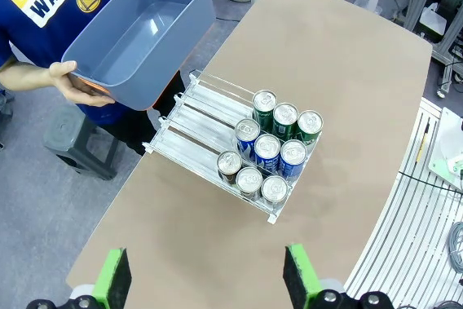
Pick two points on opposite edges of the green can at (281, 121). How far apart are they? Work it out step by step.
Real size ≈ 4.5 cm
Endpoints: (273, 121), (295, 122)
Size in the image = √((295 - 273)² + (122 - 121)²) = 22 px
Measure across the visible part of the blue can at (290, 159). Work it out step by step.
Real size ≈ 4.6 cm
Endpoints: (280, 158), (304, 161)
Size in the image = √((304 - 280)² + (161 - 158)²) = 24 px
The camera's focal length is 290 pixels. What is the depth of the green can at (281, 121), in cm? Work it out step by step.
Depth = focal length × real size / size in the image = 290 × 4.5 / 22 = 59.3 cm
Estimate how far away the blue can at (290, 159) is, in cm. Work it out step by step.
Depth = focal length × real size / size in the image = 290 × 4.6 / 24 = 55.6 cm
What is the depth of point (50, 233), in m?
1.71
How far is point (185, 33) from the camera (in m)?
0.49
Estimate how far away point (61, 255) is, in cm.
165.3
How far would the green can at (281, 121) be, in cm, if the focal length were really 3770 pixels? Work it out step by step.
Depth = focal length × real size / size in the image = 3770 × 4.5 / 22 = 771.1 cm
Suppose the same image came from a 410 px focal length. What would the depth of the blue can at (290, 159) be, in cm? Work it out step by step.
Depth = focal length × real size / size in the image = 410 × 4.6 / 24 = 78.6 cm
